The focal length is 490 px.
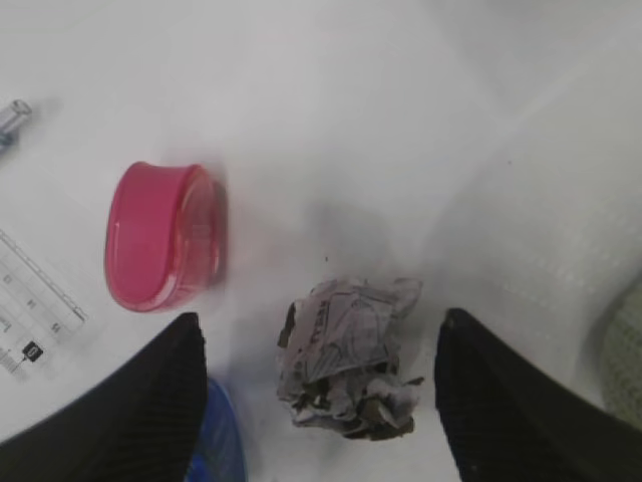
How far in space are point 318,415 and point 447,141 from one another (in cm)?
8.8

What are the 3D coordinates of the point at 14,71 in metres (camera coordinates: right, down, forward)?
(-0.095, -0.046, 0.153)

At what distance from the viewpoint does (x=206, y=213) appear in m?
0.138

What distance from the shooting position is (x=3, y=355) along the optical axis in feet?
0.491

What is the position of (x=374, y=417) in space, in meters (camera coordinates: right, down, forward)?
(0.014, 0.055, 0.139)

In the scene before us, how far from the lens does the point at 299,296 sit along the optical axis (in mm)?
155

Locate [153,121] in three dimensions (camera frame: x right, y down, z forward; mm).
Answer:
(-52, -31, 152)

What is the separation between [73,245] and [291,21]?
9.7 cm

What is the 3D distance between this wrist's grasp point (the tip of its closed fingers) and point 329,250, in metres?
0.036

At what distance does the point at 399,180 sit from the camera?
149 mm

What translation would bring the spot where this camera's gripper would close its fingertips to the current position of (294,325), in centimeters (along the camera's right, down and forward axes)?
(-0.8, 0.6, 2.9)

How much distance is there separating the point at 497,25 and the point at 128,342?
0.488ft

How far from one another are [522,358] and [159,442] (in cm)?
6.8

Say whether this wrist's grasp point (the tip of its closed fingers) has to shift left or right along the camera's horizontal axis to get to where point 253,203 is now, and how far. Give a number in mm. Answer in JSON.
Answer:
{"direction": "left", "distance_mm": 20}

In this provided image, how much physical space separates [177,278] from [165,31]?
77mm

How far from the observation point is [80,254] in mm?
157

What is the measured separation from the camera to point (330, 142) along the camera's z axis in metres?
0.149

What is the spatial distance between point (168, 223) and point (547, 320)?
4.49 inches

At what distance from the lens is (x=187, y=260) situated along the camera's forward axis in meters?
0.125

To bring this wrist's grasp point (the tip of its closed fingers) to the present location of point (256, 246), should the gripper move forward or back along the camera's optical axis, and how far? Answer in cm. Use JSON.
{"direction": "forward", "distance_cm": 3.3}

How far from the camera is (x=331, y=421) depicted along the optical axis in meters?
0.138

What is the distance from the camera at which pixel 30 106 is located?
153 millimetres
